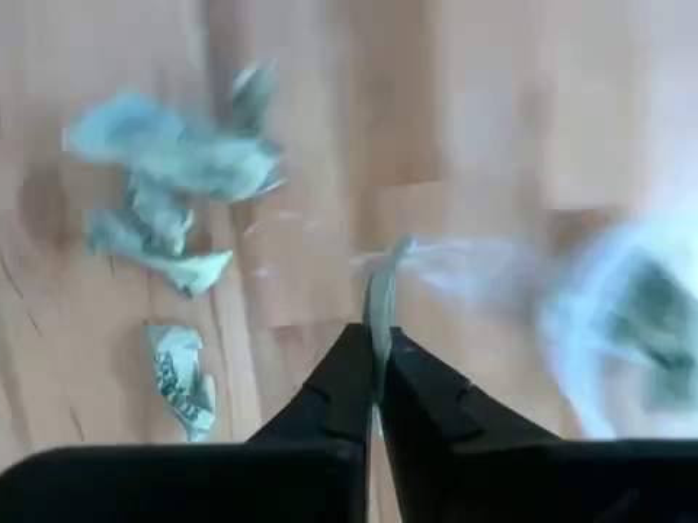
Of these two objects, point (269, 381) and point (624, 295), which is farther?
point (624, 295)

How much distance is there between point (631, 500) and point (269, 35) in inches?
6.77

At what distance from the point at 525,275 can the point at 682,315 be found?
3.04 inches

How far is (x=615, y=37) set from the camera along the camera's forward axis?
0.193 m

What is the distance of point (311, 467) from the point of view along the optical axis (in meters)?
0.035

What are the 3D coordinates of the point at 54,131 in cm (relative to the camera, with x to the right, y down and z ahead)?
(-10.3, -4.5, 15.9)

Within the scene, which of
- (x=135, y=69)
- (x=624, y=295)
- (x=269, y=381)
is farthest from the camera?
(x=624, y=295)

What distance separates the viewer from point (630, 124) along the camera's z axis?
200 millimetres

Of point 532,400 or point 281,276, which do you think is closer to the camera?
point 281,276

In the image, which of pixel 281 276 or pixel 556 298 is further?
pixel 556 298

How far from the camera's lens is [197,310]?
0.581ft

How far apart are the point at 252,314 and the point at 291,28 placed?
0.107m

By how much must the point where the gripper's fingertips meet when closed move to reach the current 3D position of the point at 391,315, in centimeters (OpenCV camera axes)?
(1.1, 0.3, 8.0)

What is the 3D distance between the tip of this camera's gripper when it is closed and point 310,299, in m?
0.078

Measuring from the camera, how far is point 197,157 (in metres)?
0.154

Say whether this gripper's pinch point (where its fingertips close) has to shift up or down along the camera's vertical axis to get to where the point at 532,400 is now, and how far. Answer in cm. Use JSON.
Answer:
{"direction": "down", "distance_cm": 4.2}

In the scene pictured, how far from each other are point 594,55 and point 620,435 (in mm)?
164

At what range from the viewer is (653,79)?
199mm

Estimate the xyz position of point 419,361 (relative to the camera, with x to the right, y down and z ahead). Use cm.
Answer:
(1.3, 1.8, 8.5)

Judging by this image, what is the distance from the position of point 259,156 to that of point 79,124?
0.206ft

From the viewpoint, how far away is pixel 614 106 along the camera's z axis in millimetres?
197

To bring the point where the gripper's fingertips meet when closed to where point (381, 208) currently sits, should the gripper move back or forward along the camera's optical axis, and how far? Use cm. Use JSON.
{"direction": "forward", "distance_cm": 7.5}

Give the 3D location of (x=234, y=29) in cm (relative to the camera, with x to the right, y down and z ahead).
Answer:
(-4.1, -8.2, 16.5)

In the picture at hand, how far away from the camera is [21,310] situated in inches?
6.50

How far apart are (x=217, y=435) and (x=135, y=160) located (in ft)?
0.360

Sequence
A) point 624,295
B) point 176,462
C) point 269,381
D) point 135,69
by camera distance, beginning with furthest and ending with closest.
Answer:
point 624,295 > point 269,381 > point 135,69 > point 176,462

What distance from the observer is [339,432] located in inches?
2.38
